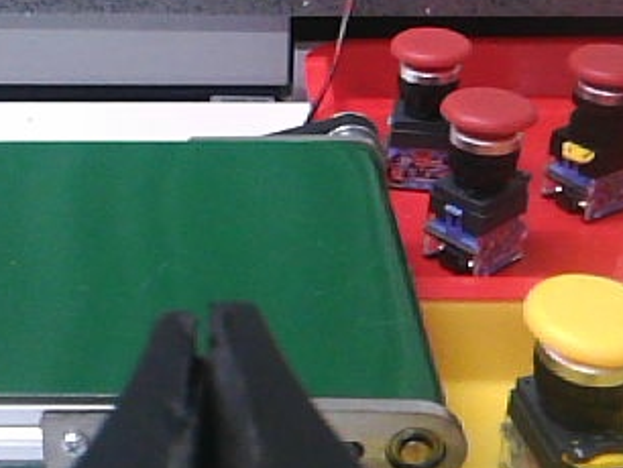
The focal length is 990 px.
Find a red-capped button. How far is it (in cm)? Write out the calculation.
Pixel: (428, 49)
Edge pixels: (391, 49), (471, 49)
Size in the image = 471 - 391 = 80 px
Actual size: about 3.6 cm
Depth = focal length * actual size / size in the image = 990 * 3.6 / 80 = 44.5 cm
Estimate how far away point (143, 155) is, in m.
0.394
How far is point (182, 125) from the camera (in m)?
0.577
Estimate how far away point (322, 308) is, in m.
0.306
